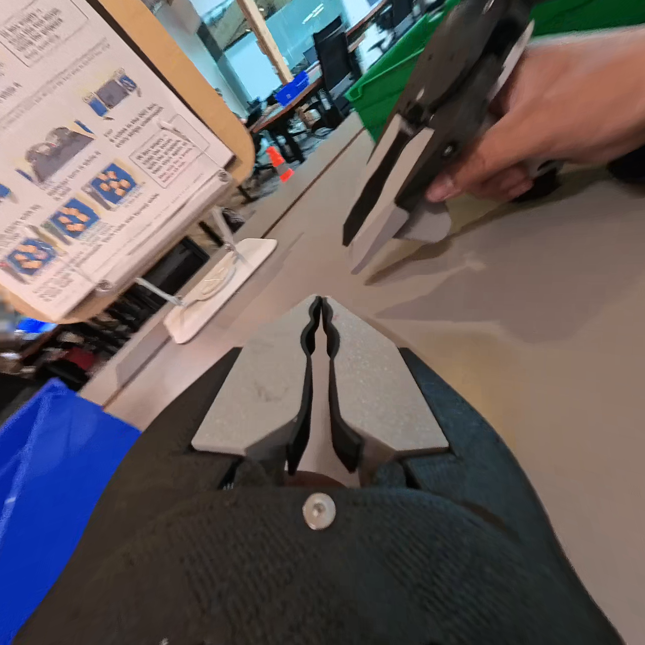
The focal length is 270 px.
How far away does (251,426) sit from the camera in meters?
0.069

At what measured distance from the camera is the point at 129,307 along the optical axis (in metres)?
2.919

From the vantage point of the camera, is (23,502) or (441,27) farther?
(441,27)

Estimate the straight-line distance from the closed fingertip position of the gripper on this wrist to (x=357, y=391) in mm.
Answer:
82

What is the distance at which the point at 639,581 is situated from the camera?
3.53 inches

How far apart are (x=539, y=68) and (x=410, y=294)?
14.2 centimetres

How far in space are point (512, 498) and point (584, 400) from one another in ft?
0.352

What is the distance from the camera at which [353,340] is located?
0.326 feet

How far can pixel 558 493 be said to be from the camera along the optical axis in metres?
0.112

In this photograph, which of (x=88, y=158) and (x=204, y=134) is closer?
(x=88, y=158)

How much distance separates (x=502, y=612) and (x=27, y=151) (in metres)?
0.464

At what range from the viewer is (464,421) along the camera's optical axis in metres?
0.071

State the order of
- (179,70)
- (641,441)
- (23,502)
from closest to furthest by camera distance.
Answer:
(641,441), (23,502), (179,70)

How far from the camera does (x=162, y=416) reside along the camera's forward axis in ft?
0.234

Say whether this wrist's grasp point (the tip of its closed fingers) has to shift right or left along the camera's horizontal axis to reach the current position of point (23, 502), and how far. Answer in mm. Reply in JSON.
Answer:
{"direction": "left", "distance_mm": 157}

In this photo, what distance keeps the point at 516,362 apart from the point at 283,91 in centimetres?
333.4

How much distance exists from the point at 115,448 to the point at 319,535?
282 mm

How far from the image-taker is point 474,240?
0.221m

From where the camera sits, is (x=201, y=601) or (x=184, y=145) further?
(x=184, y=145)

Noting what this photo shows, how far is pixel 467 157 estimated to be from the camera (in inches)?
6.08

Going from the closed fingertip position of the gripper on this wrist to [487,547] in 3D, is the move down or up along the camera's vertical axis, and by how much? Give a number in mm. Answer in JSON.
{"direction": "down", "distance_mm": 52}

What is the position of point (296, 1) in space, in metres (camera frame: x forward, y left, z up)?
(4.912, 0.466, 5.833)

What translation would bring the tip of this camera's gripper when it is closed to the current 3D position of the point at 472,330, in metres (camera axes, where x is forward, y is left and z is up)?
(0.022, -0.097, -0.020)

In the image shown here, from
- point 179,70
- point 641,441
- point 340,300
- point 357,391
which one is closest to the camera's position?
point 357,391

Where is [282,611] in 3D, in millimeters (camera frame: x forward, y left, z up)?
(39, 6, -42)

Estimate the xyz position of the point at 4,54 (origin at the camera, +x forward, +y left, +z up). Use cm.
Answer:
(26.6, 31.3, 26.4)

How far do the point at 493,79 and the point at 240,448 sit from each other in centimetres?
18.7
